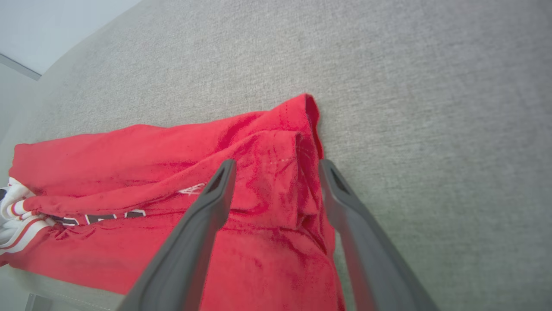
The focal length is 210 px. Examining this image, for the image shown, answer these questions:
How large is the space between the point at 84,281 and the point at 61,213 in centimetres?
6.9

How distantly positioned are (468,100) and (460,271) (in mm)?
86

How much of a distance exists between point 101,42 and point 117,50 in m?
0.099

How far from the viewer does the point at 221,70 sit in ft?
0.593

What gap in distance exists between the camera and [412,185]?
0.108 m

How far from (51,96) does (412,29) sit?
51.3 centimetres

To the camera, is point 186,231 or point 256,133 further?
point 256,133

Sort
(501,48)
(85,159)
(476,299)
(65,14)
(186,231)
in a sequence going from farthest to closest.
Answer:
(65,14)
(85,159)
(501,48)
(476,299)
(186,231)

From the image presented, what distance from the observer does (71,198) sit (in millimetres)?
193

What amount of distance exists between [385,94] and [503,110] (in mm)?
57

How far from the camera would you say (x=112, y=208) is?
0.547ft

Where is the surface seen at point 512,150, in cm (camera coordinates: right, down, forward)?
(11.4, -0.1, 9.6)

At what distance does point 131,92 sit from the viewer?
0.739 feet

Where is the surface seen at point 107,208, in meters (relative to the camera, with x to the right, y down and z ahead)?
(-0.137, 0.045, 0.169)

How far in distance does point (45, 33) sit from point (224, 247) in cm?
96.8

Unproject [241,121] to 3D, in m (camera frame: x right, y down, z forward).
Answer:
(-0.023, -0.022, 0.142)

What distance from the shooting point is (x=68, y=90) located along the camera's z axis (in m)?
0.312

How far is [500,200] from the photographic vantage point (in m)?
0.093

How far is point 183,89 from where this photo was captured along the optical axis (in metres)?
0.191

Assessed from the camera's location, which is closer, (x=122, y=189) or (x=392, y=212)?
(x=392, y=212)

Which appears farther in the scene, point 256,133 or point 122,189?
point 122,189

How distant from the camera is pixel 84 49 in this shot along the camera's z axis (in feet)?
1.252

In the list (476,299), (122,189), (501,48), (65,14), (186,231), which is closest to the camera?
(186,231)
